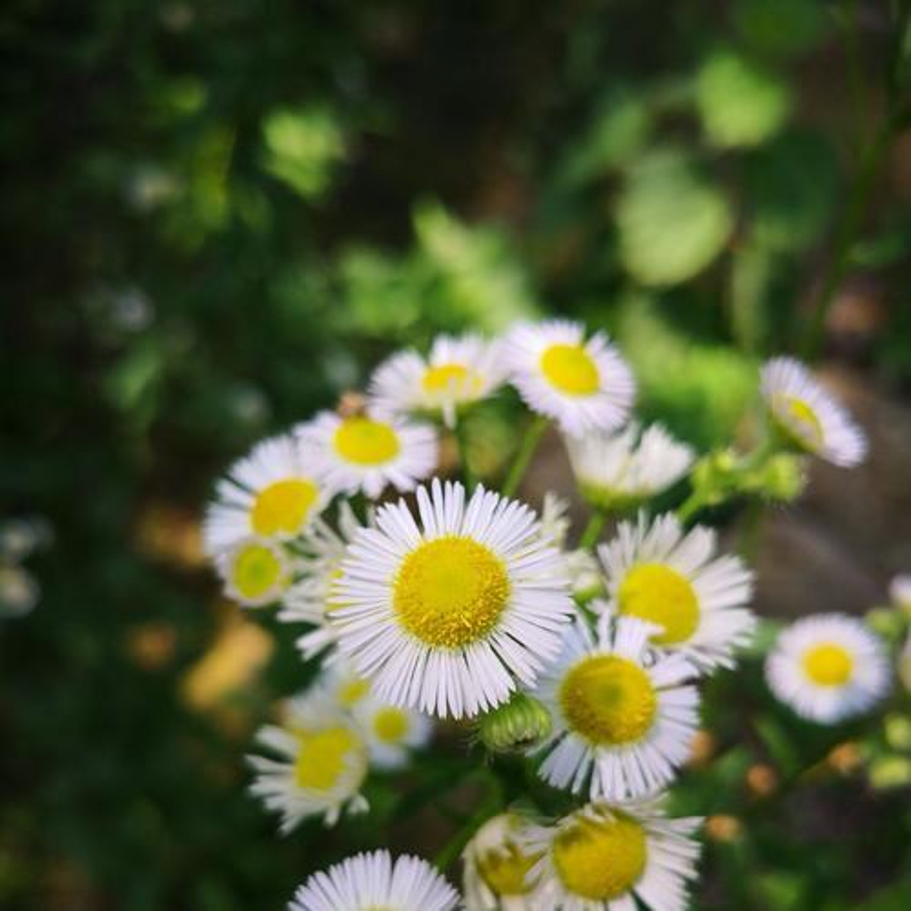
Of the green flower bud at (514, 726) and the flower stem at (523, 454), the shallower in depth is the green flower bud.
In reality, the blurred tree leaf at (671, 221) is 24 mm wide.
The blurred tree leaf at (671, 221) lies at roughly 259 mm from the camera.
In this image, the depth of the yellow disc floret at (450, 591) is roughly 97 mm.
